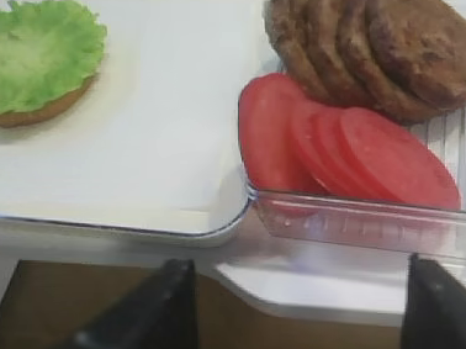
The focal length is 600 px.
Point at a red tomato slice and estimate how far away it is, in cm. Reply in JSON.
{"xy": [266, 102], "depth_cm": 32.3}
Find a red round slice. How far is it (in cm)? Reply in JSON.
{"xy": [381, 152], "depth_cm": 33.1}
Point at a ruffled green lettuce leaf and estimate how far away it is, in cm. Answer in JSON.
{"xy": [15, 59], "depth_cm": 42.3}
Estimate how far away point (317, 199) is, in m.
0.306
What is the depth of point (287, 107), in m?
0.337
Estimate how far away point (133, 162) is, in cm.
38.8
